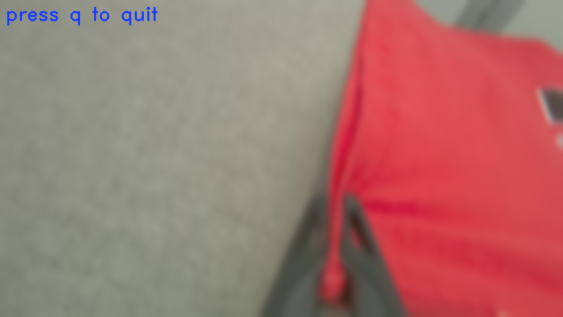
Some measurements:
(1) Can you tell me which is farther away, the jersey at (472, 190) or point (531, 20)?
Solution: point (531, 20)
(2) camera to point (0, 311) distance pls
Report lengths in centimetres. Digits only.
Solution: 8.0
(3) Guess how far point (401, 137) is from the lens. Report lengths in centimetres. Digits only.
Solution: 14.4
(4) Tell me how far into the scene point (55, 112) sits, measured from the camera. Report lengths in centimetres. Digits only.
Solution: 11.6
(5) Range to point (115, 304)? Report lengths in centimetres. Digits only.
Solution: 8.6
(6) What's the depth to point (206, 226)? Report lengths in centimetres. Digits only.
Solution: 10.4
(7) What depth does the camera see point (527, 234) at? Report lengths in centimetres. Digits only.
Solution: 12.2
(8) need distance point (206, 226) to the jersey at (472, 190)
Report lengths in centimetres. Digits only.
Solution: 10.4
